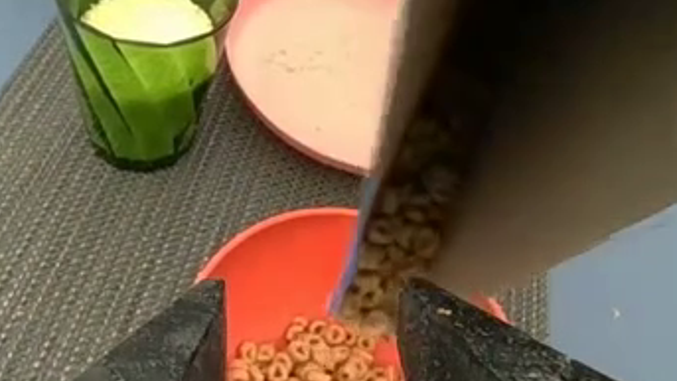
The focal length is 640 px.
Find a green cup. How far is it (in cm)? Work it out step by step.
Pixel: (141, 77)
Edges: (62, 23), (214, 70)
Apparent size = √((214 − 62)² + (70 − 23)²) = 159 px
Physical size ≈ 7.6 cm
Distance from the camera = focal length × physical size ÷ apparent size = 640 × 7.6 ÷ 159 = 30.6 cm
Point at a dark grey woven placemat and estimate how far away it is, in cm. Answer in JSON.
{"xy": [50, 245], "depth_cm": 34.0}
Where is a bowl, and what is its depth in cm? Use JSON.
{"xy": [277, 265], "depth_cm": 30.8}
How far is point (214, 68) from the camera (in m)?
0.332
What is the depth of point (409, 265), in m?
0.157
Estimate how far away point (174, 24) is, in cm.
34.0
